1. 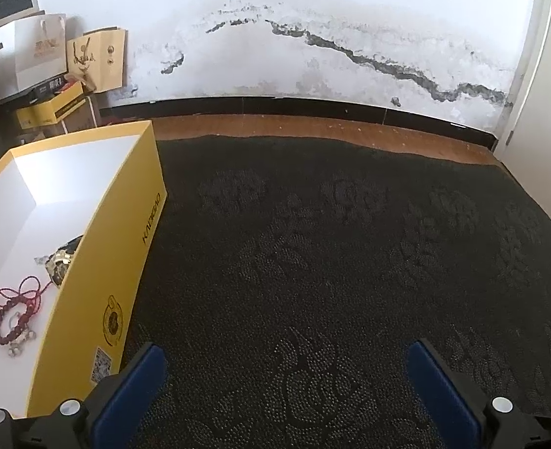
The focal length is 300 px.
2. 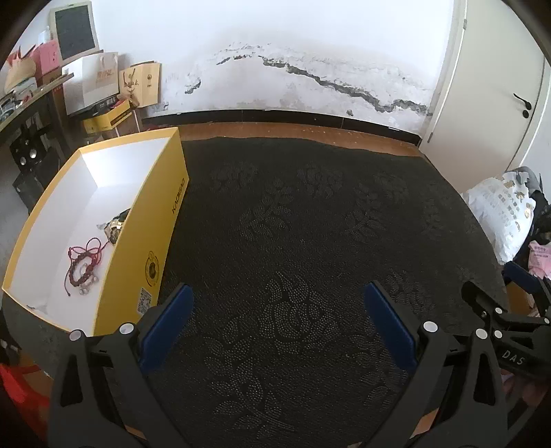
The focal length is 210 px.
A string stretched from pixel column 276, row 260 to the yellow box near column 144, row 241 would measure 0.164 m.
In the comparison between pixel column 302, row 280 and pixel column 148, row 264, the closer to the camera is pixel column 148, row 264.
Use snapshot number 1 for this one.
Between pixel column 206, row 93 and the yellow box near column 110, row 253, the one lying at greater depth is pixel column 206, row 93.
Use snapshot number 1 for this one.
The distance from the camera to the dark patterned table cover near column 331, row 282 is 0.290 m.
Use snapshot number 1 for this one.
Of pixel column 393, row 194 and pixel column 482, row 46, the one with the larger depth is pixel column 482, row 46.
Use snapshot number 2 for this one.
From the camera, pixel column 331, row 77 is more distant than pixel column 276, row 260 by 0.969 m.
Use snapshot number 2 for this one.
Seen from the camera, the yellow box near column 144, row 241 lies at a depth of 0.196 m.
